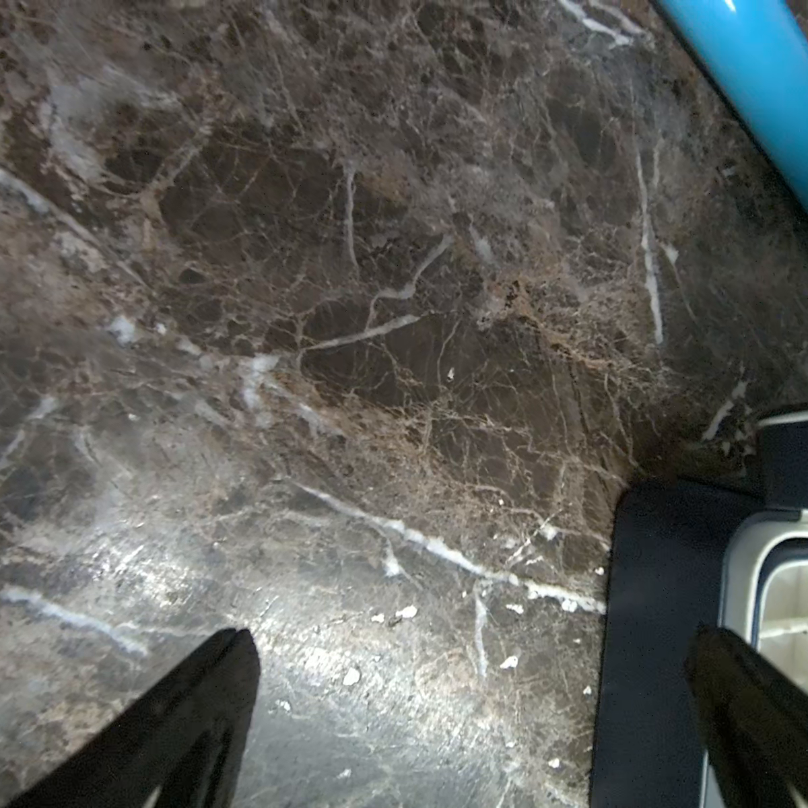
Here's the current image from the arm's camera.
<question>how much further forward from the gripper tips to the blue cylinder at (780,119)
I need it in mm.</question>
<answer>Around 182 millimeters.</answer>
<question>Looking through the wrist camera, do I go up or down to face the blue cylinder at (780,119) head-on?</question>
<answer>Up.</answer>
<question>Should the end effector go left or right so it's aligned with the blue cylinder at (780,119)?</question>
<answer>Right.</answer>
